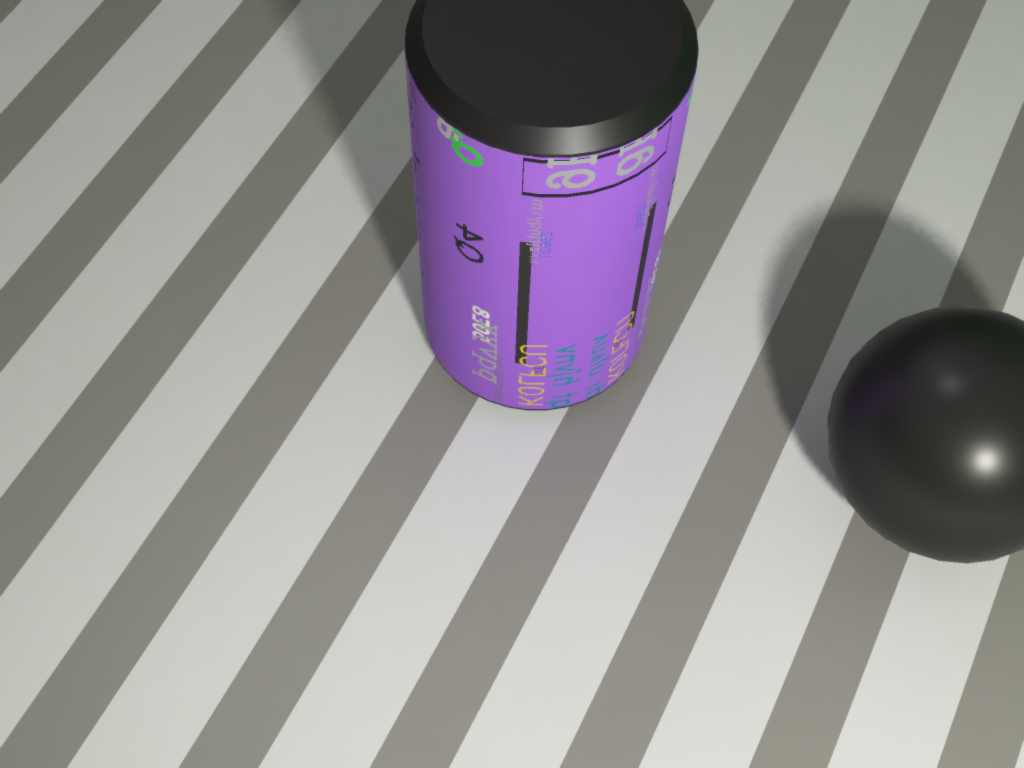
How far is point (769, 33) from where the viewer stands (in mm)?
464

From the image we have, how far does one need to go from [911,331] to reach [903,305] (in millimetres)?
76

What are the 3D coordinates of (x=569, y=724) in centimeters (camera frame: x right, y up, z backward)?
(1.5, -8.7, -34.4)

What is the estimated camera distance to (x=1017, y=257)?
1.374ft

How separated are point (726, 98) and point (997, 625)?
0.632 ft

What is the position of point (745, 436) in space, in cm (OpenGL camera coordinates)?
(6.7, -1.5, -38.6)

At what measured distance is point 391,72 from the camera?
1.482ft

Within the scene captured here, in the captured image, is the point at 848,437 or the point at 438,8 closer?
the point at 438,8

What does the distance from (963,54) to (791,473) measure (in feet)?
0.581

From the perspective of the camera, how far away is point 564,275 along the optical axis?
1.066ft

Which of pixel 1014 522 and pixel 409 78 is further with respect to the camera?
pixel 1014 522

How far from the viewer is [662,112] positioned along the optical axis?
29.0 centimetres

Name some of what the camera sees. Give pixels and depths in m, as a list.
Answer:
- ball (936, 433): 0.320 m

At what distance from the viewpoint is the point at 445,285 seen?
349 mm

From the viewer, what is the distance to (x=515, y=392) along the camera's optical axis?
376 millimetres

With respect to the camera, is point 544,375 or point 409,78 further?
point 544,375

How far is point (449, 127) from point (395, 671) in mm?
144

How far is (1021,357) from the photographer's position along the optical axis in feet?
1.060
